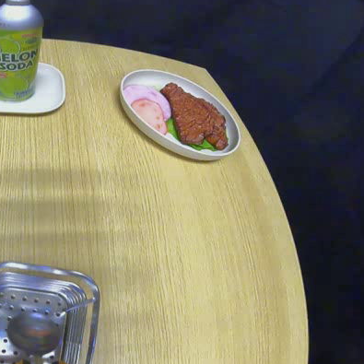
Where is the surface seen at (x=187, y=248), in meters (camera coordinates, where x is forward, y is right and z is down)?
(0.339, 0.008, 0.084)

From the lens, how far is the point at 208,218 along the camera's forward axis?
14.88 inches

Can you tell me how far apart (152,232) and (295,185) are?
536 mm

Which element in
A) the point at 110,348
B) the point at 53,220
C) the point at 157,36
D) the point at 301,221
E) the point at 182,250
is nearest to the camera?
the point at 110,348

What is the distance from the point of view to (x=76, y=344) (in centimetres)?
21.2

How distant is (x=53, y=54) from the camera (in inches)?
18.13

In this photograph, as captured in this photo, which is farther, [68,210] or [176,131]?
[176,131]

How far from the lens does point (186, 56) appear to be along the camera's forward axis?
2.321ft

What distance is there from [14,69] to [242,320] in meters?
0.433

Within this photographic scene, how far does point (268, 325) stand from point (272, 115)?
55.4 centimetres

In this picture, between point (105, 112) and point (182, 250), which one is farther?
point (105, 112)

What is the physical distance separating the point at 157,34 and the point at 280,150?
0.415 metres

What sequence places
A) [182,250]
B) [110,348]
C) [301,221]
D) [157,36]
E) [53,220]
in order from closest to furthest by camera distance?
[110,348], [53,220], [182,250], [157,36], [301,221]

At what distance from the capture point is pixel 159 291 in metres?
0.294

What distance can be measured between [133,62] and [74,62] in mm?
118

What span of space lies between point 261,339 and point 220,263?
0.127 metres

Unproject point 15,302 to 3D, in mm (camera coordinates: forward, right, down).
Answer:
(202, -134, 115)

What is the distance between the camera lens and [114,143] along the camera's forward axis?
14.90 inches

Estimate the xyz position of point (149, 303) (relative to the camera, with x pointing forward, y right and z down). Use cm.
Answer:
(28.1, -2.6, 13.7)

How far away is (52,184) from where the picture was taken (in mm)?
303

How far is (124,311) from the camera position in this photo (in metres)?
0.263

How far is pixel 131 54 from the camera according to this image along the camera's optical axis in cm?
55.5

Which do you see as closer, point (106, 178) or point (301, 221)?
point (106, 178)
